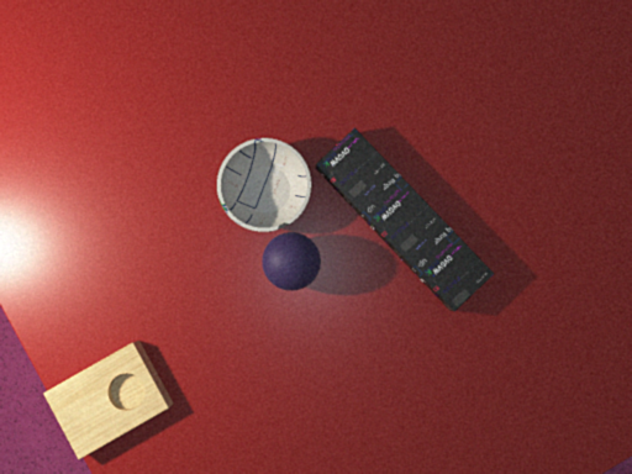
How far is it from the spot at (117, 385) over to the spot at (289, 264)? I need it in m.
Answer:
0.213
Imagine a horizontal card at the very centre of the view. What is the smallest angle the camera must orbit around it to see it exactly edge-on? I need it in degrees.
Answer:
87
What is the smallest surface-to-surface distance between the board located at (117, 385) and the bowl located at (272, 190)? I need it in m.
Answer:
0.155
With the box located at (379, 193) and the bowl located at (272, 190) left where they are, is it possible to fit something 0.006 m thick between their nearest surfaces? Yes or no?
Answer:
yes
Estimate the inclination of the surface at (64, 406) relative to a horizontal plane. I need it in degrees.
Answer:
0
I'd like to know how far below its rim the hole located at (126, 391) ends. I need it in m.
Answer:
0.009
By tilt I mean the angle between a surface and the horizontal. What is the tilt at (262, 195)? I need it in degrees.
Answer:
0
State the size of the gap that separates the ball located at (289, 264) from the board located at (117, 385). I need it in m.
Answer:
0.146
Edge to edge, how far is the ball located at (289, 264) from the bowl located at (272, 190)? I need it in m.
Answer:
0.005
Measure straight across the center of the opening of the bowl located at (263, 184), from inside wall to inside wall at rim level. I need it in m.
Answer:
0.083
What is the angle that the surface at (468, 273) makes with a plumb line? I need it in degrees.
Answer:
90
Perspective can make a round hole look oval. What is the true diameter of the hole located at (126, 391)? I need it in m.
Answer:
0.036
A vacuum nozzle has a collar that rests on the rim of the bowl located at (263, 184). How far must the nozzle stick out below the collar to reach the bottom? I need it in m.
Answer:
0.033
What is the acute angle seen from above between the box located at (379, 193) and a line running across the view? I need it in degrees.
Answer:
47
